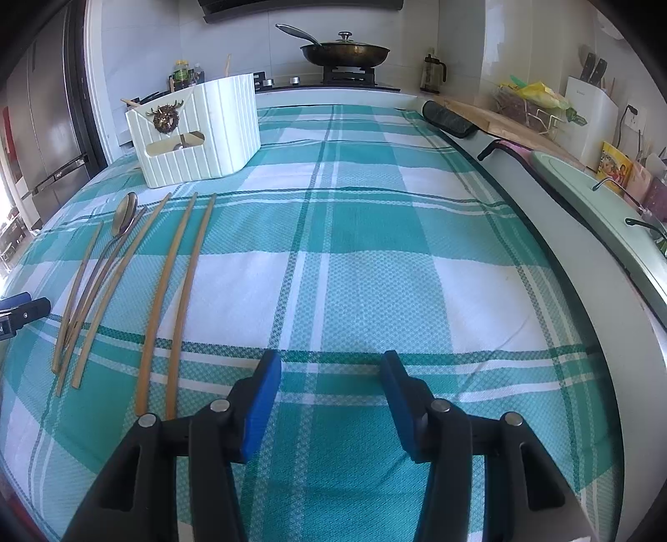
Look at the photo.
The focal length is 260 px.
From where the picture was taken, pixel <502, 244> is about 18.5 cm away.
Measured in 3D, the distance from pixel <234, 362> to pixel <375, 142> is 37.1 cm.
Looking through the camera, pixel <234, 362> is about 12.5 cm away.
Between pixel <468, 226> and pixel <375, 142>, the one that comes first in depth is pixel <468, 226>.
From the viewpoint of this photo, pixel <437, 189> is 24.5 cm away.
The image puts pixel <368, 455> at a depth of 9.4 cm.
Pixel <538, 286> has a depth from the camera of 15.1 cm.
